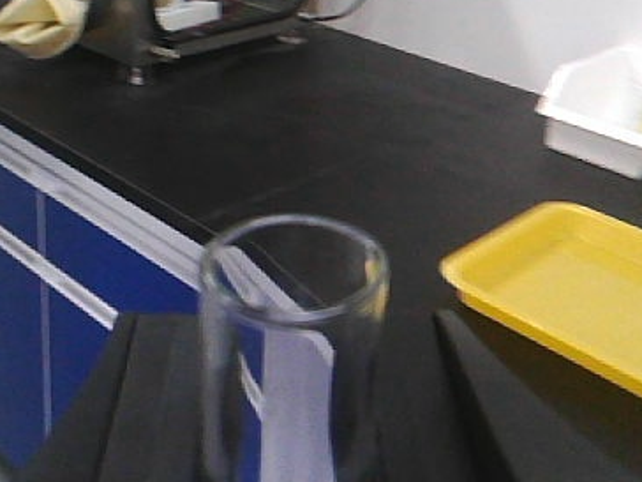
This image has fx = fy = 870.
Need depth of point (381, 463) from the camera. Answer in m. Digits only.

0.091

Can you measure point (226, 301) to point (418, 362), in m? Digits only.

0.025

Compute the norm of the vector from point (136, 465) to point (381, 463). Answer in m. Digits only.

0.024

How far is point (418, 362) from where the picture was taken, in m? Digits only.

0.107

Under 0.6 meters from the camera, point (358, 226)?

no

